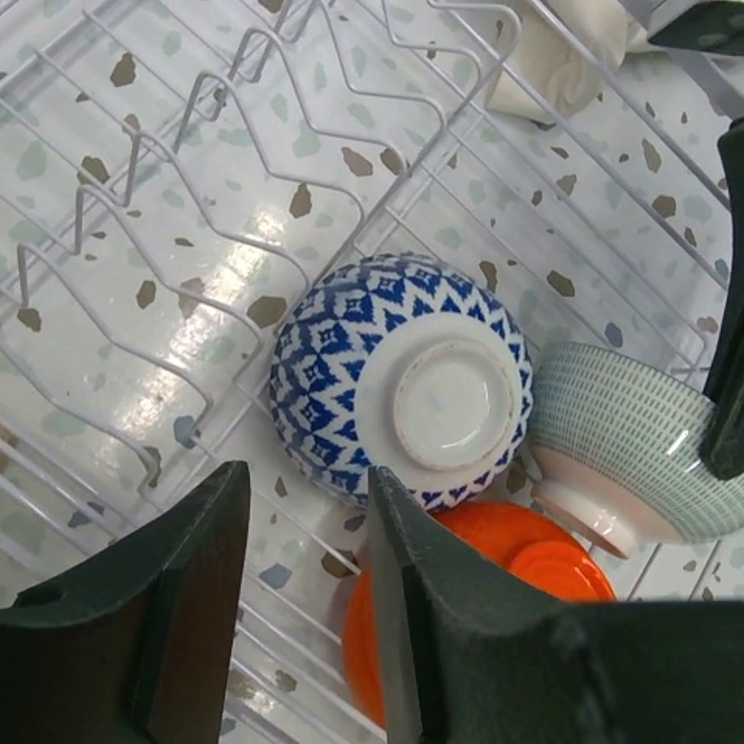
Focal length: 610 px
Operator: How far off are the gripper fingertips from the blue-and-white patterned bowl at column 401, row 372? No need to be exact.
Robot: around 8 centimeters
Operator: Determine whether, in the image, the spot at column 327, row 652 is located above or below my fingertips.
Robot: below
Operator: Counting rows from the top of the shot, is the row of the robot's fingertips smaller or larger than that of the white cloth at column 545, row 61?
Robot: larger
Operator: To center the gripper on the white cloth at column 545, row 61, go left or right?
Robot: right
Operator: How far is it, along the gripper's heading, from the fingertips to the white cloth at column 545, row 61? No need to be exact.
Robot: around 27 centimeters
